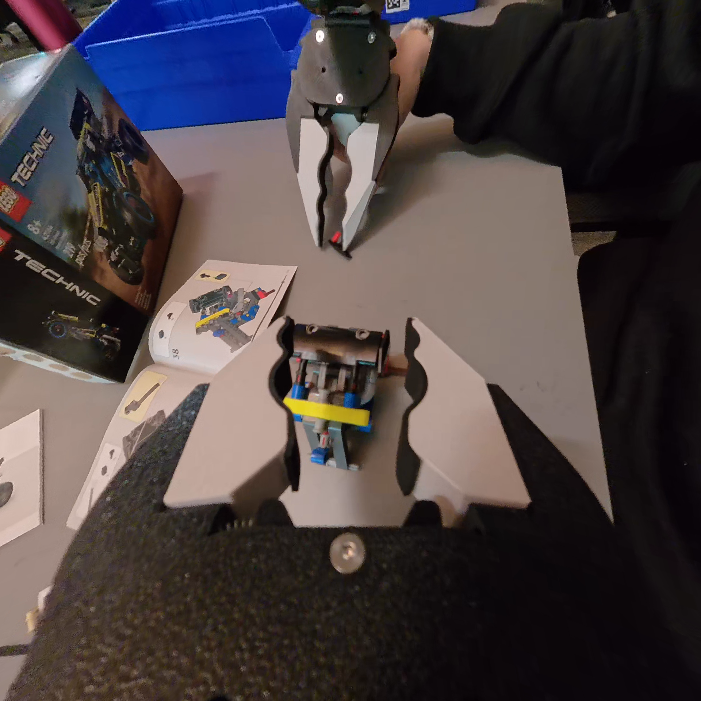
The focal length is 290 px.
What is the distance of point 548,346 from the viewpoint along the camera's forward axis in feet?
0.724

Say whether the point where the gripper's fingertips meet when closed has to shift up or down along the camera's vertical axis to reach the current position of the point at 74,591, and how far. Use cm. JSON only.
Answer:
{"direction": "down", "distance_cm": 5.4}

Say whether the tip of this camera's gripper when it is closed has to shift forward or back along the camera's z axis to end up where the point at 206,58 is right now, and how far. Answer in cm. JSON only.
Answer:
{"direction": "forward", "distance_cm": 20.3}

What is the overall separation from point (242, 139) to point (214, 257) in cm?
21.1

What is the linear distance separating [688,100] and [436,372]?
1.068 feet

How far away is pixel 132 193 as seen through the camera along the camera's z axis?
11.37 inches

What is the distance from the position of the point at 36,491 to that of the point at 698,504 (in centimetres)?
45.0

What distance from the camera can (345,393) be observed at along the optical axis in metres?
0.171

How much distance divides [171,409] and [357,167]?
0.831 ft

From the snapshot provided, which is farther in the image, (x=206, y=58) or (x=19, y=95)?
(x=206, y=58)

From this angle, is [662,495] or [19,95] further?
[19,95]

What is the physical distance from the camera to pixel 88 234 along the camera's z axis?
0.786 feet

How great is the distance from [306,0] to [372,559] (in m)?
0.264

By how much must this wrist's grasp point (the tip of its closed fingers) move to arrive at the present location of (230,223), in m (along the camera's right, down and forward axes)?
(-0.138, -0.131, 0.186)

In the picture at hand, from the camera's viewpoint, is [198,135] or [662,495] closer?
[662,495]

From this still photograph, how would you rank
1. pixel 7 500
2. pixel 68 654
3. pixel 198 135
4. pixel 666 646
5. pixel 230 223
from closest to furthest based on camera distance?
1. pixel 68 654
2. pixel 666 646
3. pixel 7 500
4. pixel 230 223
5. pixel 198 135

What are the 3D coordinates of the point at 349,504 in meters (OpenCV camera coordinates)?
(0.000, 0.104, 0.199)

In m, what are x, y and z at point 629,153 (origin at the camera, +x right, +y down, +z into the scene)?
(0.246, -0.174, 0.259)

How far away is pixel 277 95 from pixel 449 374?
1.527 ft

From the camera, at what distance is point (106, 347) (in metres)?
0.251

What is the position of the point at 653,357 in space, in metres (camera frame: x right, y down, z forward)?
(0.202, 0.005, 0.196)

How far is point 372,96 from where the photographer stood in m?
0.228

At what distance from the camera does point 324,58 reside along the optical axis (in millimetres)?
227

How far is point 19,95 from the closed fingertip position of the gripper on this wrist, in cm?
30.3

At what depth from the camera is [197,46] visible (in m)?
0.346

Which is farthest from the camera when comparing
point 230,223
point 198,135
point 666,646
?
point 198,135

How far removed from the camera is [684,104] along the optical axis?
225 mm
